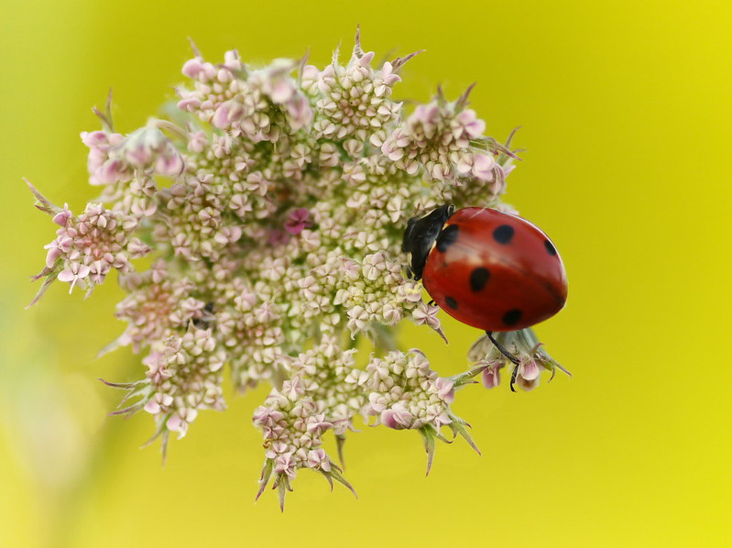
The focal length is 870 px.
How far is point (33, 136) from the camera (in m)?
0.05
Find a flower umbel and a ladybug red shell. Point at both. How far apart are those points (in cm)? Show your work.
Flower umbel: pixel (285, 250), depth ≈ 4.0 cm
Ladybug red shell: pixel (486, 267), depth ≈ 3.6 cm
Gap in the image plane ≈ 0.9 cm
Depth gap = 4.0 − 3.6 = 0.4 cm
Distance = √(gap in the image plane² + depth gap²) = √(0.9² + 0.4²) = 1.0 cm
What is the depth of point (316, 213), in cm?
3.9
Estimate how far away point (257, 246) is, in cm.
4.0
